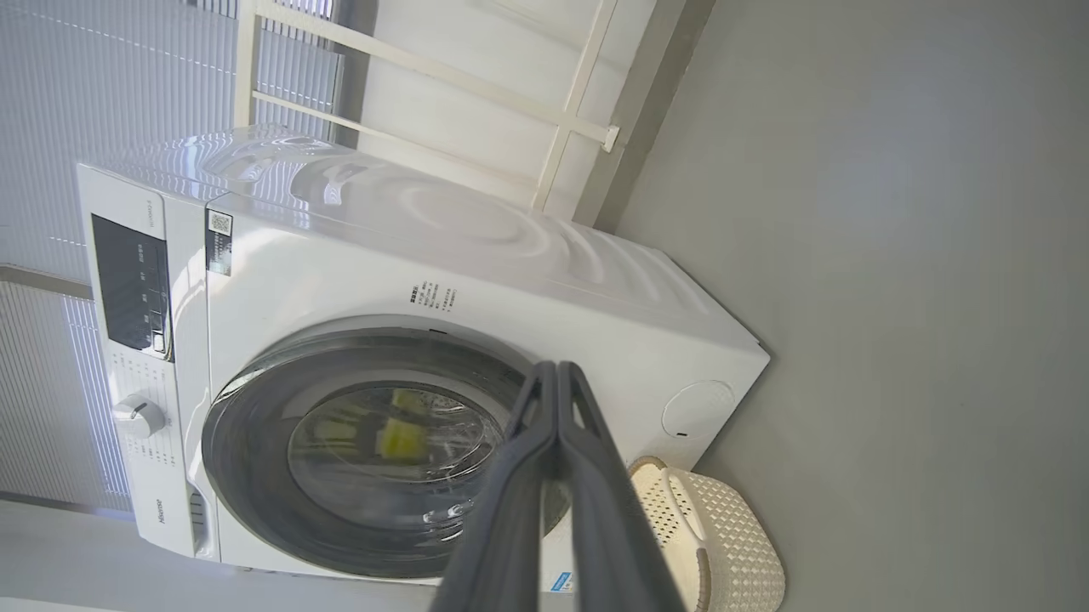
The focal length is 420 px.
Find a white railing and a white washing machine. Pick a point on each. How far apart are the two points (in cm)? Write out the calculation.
White railing: at (243, 104), depth ≈ 99.1 cm
White washing machine: at (338, 298), depth ≈ 42.4 cm
Difference across the image ≈ 71.1 cm
Depth difference = 99.1 - 42.4 = 56.7 cm
Total distance = √(difference across the image² + depth difference²) = √(71.1² + 56.7²) = 90.9 cm
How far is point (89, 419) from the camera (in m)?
1.360
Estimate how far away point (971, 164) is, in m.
0.375
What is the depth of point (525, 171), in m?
1.174
